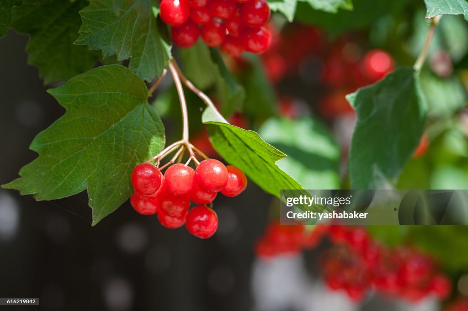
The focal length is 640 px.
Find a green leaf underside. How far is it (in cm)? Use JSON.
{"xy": [251, 155], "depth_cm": 16.8}
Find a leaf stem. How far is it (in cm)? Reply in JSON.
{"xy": [196, 90], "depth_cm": 18.1}
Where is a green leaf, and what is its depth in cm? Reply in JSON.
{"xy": [385, 129], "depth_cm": 19.8}
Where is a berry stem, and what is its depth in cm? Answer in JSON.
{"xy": [182, 102], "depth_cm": 17.0}
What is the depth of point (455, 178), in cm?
29.4
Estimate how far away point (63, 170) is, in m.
0.156
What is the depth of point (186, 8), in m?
0.166
